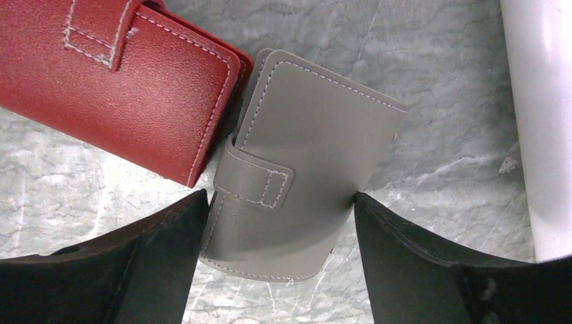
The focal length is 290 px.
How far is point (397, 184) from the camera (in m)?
0.168
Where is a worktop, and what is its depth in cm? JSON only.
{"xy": [438, 169], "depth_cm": 16.5}
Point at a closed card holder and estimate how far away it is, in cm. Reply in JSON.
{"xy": [307, 135], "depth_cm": 12.1}
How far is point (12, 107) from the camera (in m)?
0.122
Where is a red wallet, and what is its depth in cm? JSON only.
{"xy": [115, 74], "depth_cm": 11.2}
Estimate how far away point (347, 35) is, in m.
0.138
